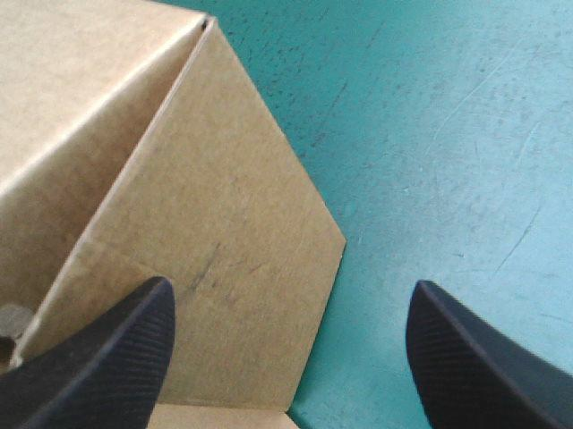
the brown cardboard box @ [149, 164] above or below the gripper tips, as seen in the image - above
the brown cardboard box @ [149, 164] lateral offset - 3.5 cm to the left
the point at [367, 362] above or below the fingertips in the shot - below
